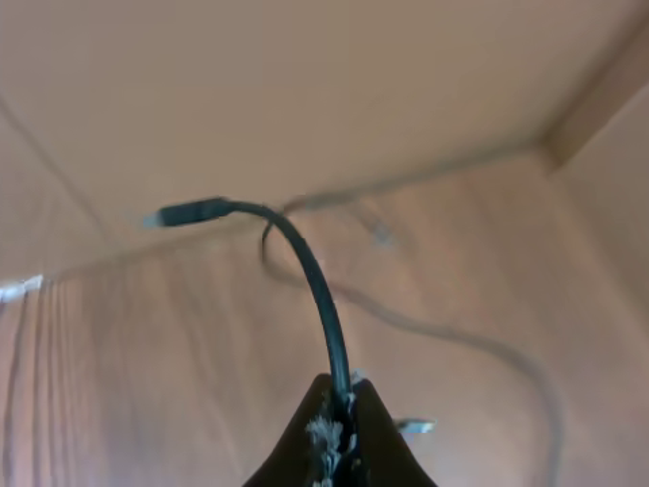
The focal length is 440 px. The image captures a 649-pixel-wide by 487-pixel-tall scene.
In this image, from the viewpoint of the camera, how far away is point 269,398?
48.7cm

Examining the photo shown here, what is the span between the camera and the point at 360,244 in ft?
1.873

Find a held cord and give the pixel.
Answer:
(315, 283)

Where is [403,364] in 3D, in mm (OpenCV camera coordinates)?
(93, 142, 510)

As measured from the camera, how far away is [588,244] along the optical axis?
59.2 centimetres

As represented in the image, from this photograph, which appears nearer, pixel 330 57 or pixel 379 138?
pixel 330 57

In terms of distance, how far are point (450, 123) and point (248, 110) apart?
0.891ft

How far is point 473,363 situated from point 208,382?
1.006ft

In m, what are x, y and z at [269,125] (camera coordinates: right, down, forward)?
(-0.054, -0.119, 0.444)

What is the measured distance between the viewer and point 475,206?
606 millimetres

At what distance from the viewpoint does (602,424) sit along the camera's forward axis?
1.617 ft

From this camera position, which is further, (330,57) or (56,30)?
(330,57)

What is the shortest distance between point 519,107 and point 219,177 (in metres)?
0.398

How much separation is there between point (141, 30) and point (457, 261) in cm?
43.3

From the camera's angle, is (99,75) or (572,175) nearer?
(99,75)

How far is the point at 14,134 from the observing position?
349 millimetres

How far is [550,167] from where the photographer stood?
2.111ft

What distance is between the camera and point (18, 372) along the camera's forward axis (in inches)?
19.21
